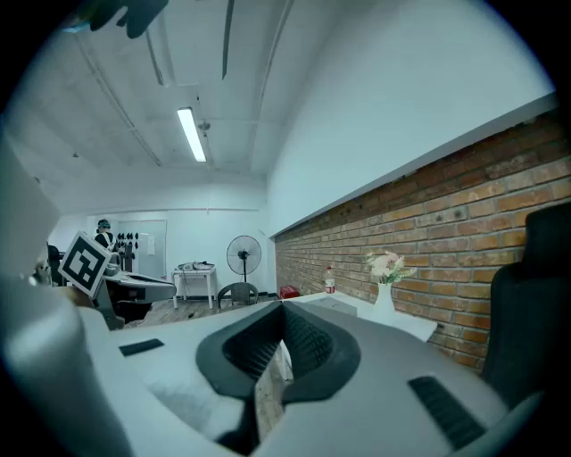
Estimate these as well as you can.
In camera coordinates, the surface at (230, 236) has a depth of 9.4 ft.
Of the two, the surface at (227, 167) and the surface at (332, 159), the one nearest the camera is the surface at (332, 159).
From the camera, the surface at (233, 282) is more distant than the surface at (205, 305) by 1.6 ft.
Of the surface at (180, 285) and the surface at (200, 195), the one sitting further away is the surface at (200, 195).
